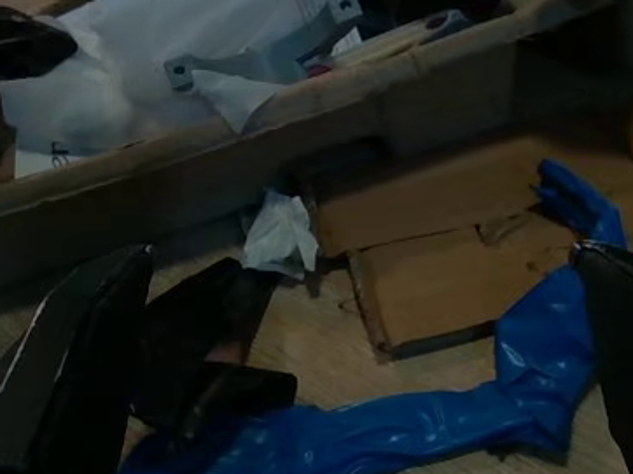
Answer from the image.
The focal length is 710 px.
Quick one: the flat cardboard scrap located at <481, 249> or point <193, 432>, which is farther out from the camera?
When point <193, 432> and the flat cardboard scrap located at <481, 249> are compared by camera distance, the farther is the flat cardboard scrap located at <481, 249>.
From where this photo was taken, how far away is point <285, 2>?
From the lens, point <285, 2> is about 230mm away.
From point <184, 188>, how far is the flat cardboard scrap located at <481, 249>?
The Euclidean distance from point <184, 188> to the flat cardboard scrap located at <481, 249> measures 99mm.
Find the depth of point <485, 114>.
Measured from the camera, point <485, 114> is 246mm away.
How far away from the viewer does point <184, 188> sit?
From the viewpoint of this photo, point <184, 188> is 236mm away.
